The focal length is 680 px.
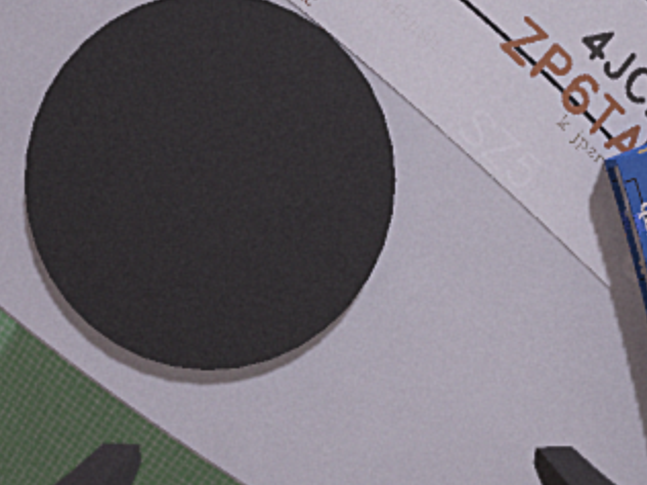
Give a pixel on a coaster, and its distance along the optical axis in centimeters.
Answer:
(209, 181), 16.9 centimeters

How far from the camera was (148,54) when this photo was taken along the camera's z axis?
165mm

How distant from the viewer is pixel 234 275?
0.561ft

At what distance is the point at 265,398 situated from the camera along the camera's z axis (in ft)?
0.586

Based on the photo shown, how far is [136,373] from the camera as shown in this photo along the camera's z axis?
0.586 feet
